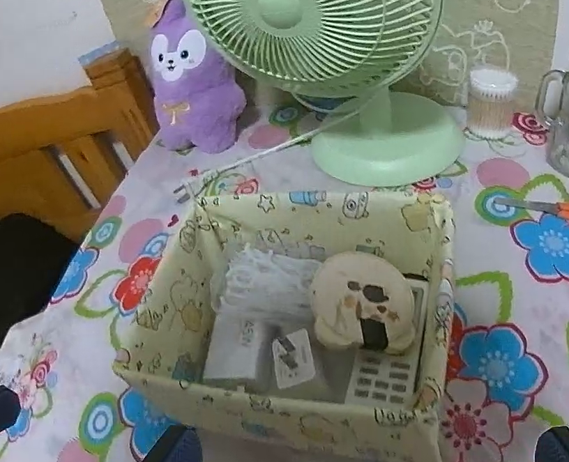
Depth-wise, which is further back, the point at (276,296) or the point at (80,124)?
the point at (80,124)
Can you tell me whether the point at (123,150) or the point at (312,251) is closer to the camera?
the point at (312,251)
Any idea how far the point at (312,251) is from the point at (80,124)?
55.2 cm
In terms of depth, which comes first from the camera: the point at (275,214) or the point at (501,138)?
the point at (275,214)
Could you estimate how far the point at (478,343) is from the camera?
29.4 cm
